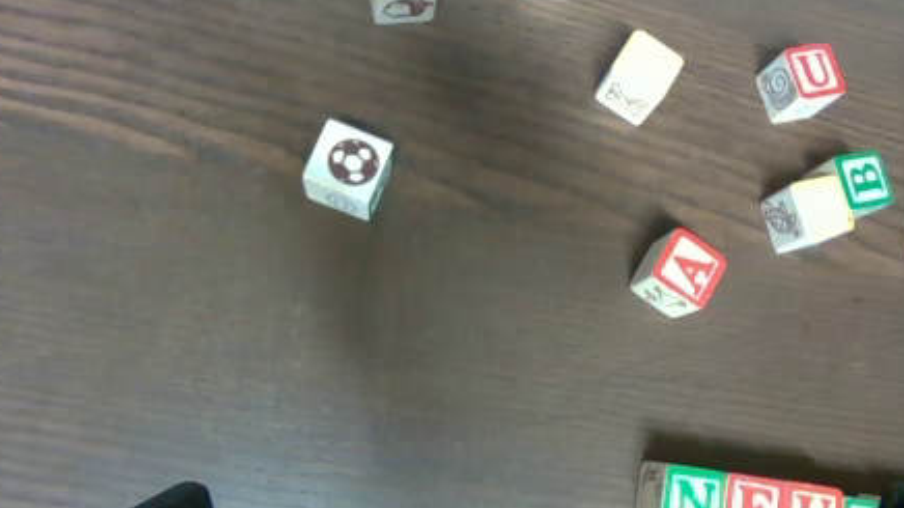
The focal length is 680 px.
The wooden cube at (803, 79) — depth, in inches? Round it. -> 14 inches.
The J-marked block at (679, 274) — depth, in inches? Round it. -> 12 inches.
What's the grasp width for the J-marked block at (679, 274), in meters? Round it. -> 0.04 meters.
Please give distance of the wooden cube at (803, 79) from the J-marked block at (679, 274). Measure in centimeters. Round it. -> 13 centimeters.
